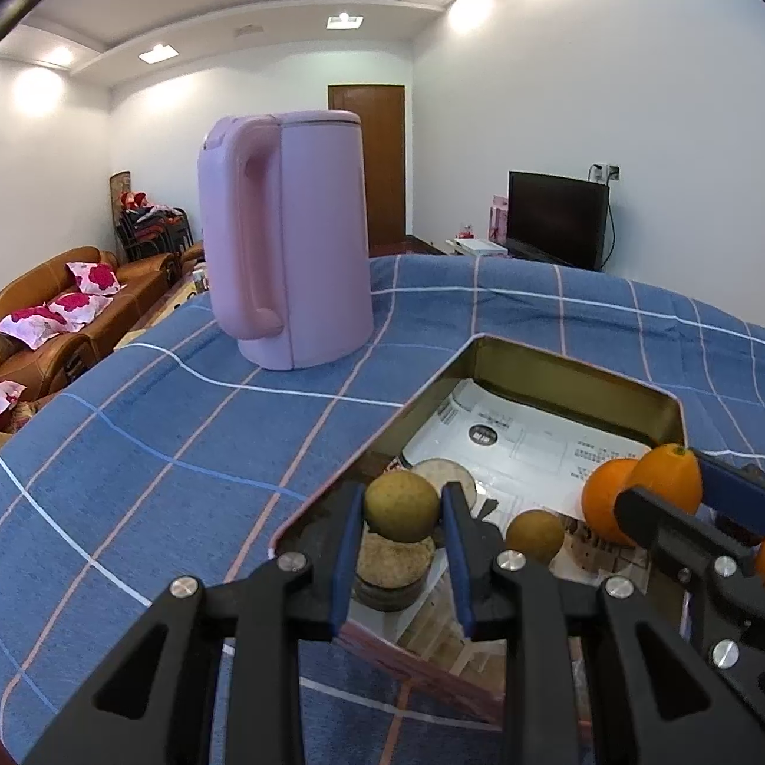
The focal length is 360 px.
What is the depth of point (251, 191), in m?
0.21
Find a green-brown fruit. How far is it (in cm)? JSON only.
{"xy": [400, 505], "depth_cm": 10.7}
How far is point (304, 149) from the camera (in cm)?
20.5
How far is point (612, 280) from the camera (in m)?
0.33
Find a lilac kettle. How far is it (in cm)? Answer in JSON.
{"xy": [282, 194], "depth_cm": 21.7}
